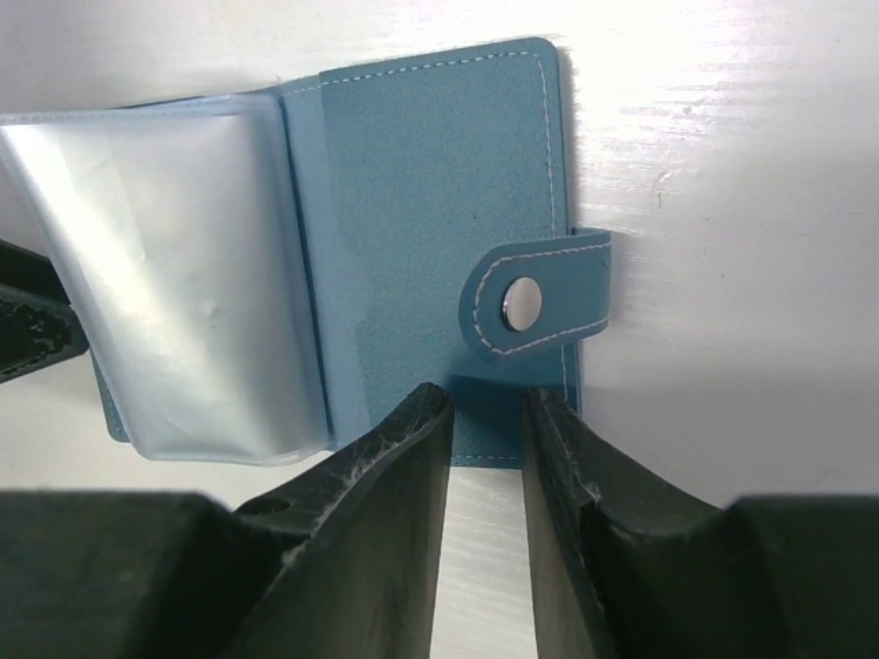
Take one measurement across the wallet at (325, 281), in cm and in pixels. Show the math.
Actual span ~ 13.9 cm
Endpoints: (80, 318), (608, 240)
Apparent span = sqrt((608 - 80)**2 + (318 - 240)**2) = 534 px
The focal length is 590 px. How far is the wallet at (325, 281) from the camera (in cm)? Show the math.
Distance = focal length * actual span / apparent span = 590 * 13.9 / 534 = 15.4 cm
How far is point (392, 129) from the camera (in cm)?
14.6
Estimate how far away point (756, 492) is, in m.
0.15
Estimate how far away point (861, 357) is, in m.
0.13
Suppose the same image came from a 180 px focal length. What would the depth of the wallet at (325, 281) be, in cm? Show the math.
Distance = focal length * actual span / apparent span = 180 * 13.9 / 534 = 4.7 cm
